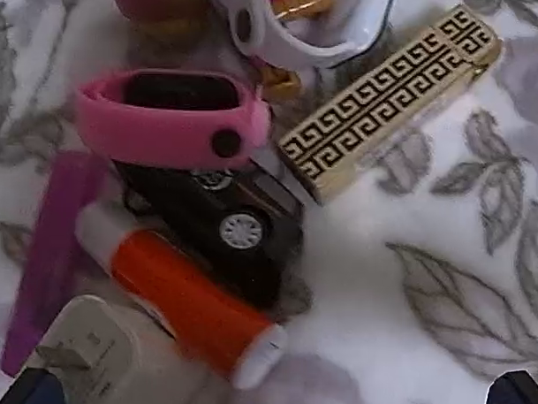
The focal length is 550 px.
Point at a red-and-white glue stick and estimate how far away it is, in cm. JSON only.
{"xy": [214, 327], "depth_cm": 13.4}
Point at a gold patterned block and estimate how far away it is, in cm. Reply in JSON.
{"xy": [444, 59], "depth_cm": 15.8}
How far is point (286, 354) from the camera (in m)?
0.156
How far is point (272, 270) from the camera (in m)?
0.137
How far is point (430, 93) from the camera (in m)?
0.155
